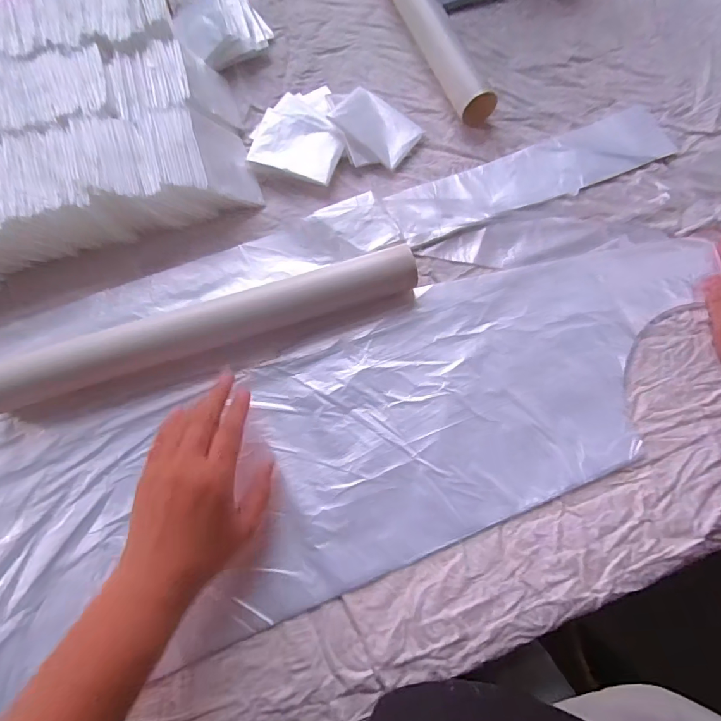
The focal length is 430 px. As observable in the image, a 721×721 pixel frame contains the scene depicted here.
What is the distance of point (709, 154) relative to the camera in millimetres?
444

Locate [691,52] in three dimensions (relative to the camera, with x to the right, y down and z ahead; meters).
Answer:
(0.372, -0.346, 0.489)

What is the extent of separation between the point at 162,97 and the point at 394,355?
1.068 ft

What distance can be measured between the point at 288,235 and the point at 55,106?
0.769 feet

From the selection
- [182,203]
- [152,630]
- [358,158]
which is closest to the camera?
[152,630]

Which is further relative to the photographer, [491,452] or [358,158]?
[358,158]

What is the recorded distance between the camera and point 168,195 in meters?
0.378

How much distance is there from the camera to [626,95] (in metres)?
0.472

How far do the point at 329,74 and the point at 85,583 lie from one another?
536 millimetres

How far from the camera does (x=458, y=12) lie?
0.517 metres

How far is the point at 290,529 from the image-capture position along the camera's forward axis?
0.328 meters

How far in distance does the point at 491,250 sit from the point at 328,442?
236 millimetres

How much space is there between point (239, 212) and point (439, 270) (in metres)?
0.201

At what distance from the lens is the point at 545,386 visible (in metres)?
0.368

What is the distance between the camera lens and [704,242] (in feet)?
1.338

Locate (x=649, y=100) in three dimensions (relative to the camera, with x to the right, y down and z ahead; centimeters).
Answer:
(31.2, -28.1, 46.9)

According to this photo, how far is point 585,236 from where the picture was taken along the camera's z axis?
415 millimetres

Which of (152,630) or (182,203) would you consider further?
(182,203)

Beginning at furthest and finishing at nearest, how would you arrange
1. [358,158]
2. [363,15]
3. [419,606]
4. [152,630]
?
[363,15]
[358,158]
[419,606]
[152,630]

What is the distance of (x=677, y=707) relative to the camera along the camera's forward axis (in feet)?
0.711

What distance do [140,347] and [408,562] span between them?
0.903 ft

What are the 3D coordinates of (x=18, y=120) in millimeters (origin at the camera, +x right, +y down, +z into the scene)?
(-302, -212, 383)

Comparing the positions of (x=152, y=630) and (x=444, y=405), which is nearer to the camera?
(x=152, y=630)
